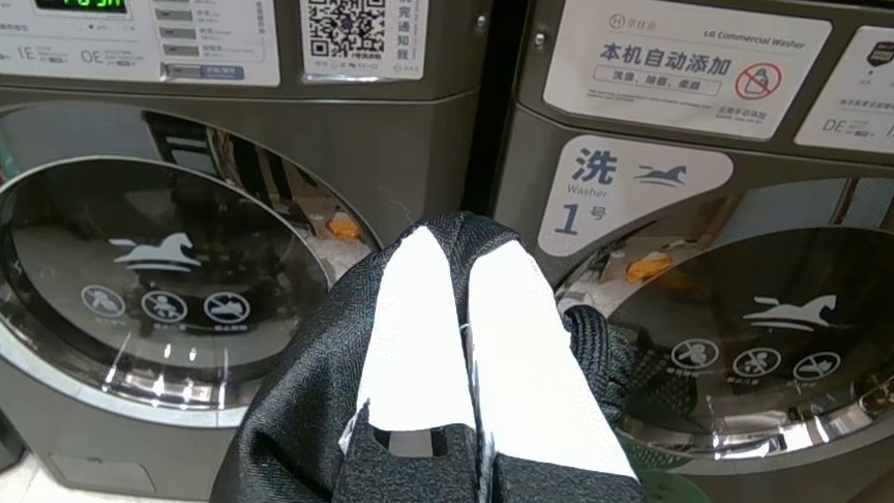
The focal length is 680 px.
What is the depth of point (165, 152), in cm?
63.5
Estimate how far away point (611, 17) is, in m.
0.504
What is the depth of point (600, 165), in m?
0.601
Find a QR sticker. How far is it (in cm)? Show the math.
Pixel: (362, 13)
Edges: (301, 26), (425, 31)
Apparent size = √((425 - 301)² + (31 - 26)²) = 124 px
True size ≈ 9.9 cm
Distance from the camera = focal length × true size / apparent size = 680 × 9.9 / 124 = 54.3 cm
